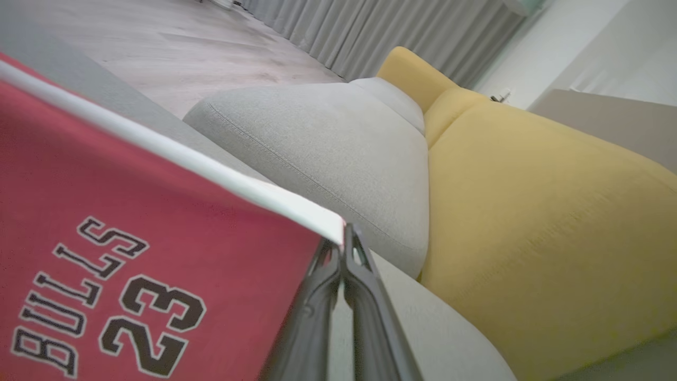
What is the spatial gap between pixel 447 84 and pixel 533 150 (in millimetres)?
2159

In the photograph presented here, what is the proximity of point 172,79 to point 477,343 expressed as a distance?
144.4 cm

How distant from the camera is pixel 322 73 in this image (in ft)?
9.32

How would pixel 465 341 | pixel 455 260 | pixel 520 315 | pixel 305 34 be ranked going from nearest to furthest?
1. pixel 465 341
2. pixel 520 315
3. pixel 455 260
4. pixel 305 34

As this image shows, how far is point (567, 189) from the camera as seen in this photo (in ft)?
1.30

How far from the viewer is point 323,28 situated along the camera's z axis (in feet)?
10.24

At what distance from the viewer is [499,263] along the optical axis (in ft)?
1.45

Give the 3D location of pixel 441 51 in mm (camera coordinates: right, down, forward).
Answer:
(1169, -1829, 2940)

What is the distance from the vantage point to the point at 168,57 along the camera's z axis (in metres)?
1.26

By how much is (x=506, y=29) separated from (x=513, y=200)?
327.6 cm

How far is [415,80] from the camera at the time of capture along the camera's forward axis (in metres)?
2.41

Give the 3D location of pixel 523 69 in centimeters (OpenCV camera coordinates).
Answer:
(132.5, -102.6, 182.7)

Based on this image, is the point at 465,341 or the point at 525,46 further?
the point at 525,46

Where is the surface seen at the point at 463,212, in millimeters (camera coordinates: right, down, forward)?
(291, 2, 612)

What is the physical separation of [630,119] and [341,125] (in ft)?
2.94

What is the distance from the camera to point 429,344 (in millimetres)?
280

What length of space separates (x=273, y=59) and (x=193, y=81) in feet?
4.10

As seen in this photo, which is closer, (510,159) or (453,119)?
(510,159)

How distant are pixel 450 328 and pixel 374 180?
12.94 inches

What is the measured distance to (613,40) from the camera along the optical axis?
1159 mm

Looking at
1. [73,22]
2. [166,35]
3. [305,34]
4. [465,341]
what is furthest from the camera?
[305,34]

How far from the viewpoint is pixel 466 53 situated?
2.89 metres

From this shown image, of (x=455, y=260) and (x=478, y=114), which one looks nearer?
(x=455, y=260)
